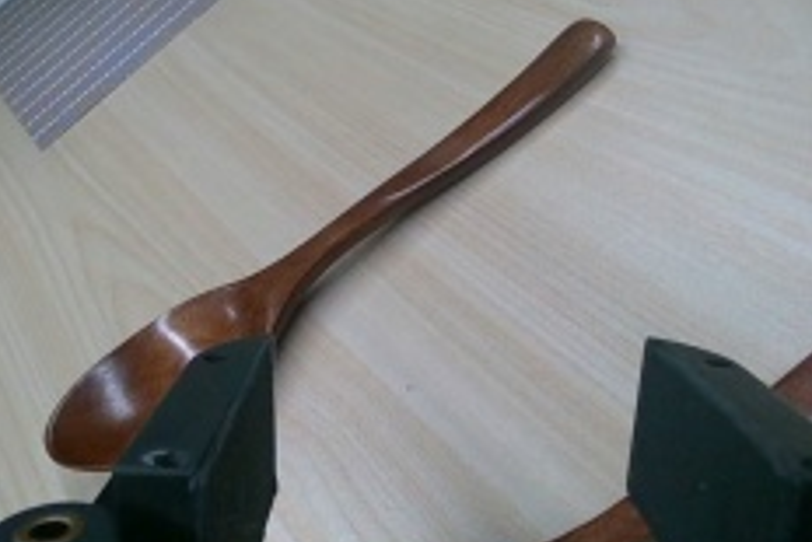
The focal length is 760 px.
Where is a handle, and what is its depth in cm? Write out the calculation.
Position in the image: (579, 47)
Endpoints: (275, 297), (608, 30)
Size in the image = √((608 − 275)² + (297 − 30)²) = 427 px
Physical size ≈ 11.5 cm
Depth = focal length × physical size ÷ size in the image = 760 × 11.5 ÷ 427 = 20.5 cm
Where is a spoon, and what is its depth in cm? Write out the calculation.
Position in the image: (243, 309)
Endpoints: (50, 456), (596, 24)
Size in the image = √((596 − 50)² + (456 − 24)²) = 696 px
Physical size ≈ 18.4 cm
Depth = focal length × physical size ÷ size in the image = 760 × 18.4 ÷ 696 = 20.1 cm
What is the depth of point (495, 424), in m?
0.17
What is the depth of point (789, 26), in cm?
19.0
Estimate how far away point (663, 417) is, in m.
0.09
